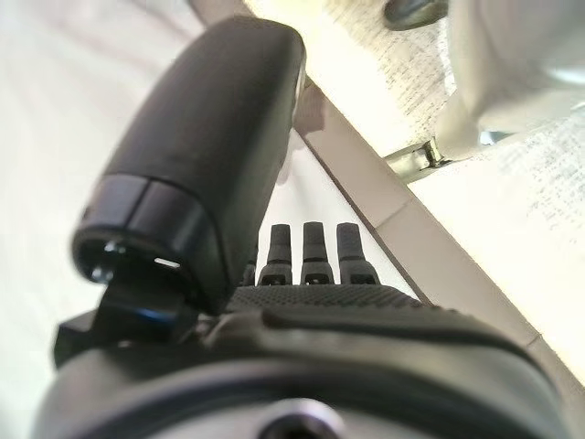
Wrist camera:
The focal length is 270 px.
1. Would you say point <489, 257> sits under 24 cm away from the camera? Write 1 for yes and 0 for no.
0
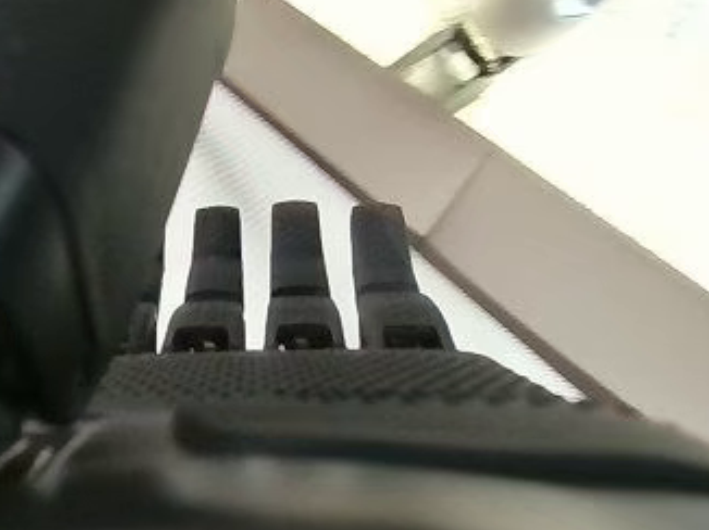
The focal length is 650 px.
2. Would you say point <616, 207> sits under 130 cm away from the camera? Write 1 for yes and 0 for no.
1
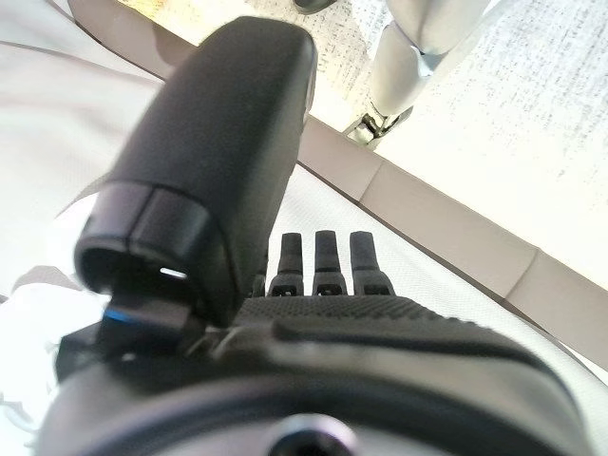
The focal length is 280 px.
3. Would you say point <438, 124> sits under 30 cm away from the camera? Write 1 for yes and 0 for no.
0
